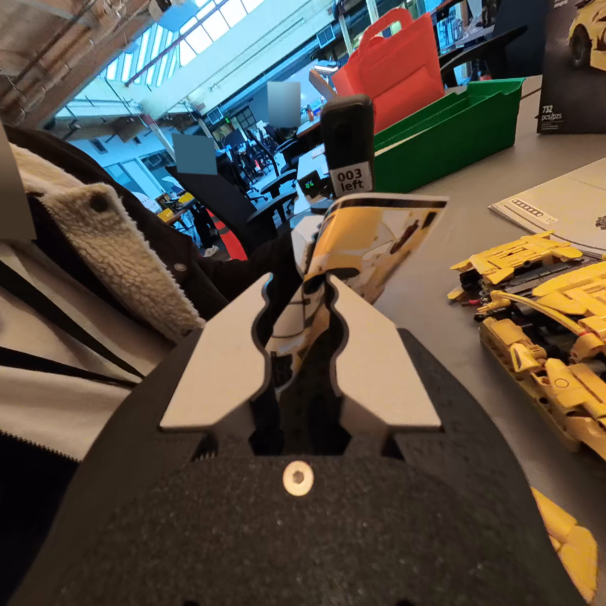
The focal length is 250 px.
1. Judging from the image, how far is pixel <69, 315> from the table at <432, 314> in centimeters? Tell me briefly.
Approximately 36.0 cm.
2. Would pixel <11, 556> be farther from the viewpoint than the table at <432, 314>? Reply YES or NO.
NO.
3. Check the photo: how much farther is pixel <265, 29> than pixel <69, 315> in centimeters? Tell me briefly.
Looks like 464.8 cm.
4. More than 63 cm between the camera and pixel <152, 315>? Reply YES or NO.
NO.
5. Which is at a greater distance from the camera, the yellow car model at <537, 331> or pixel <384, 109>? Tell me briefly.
Farther: pixel <384, 109>
